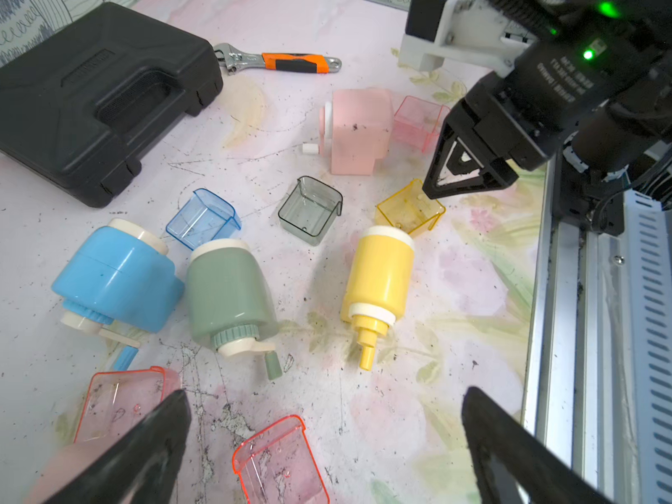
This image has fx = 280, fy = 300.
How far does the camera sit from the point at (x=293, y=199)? ~31.1 centimetres
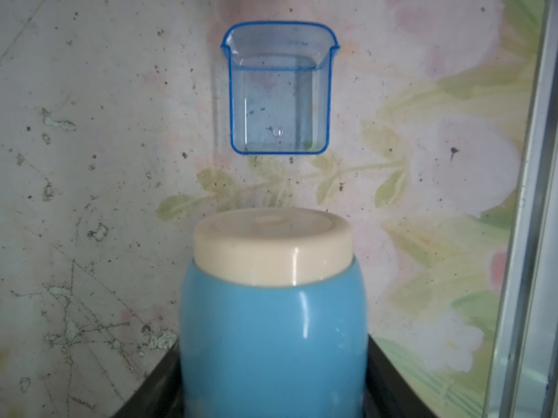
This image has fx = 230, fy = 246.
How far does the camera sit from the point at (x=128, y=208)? ~14.5 centimetres
